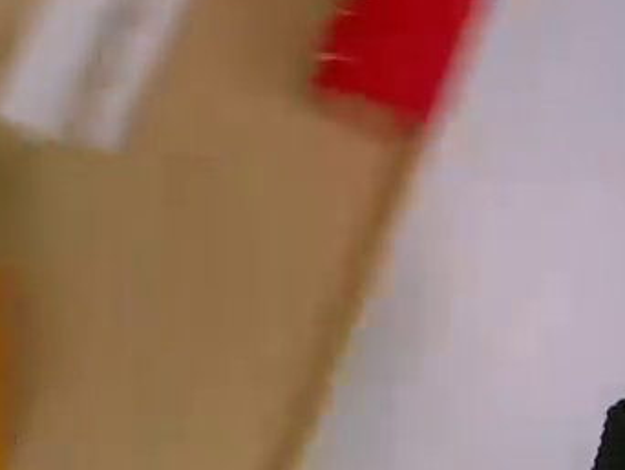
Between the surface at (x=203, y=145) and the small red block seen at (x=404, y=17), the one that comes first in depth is the small red block seen at (x=404, y=17).
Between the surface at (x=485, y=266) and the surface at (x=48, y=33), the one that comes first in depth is the surface at (x=48, y=33).
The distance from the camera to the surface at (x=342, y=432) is 8 inches.
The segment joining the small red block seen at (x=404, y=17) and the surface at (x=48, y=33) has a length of 3 inches.
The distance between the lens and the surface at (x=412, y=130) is 7 inches.
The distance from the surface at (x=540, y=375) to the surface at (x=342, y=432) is 2 inches.
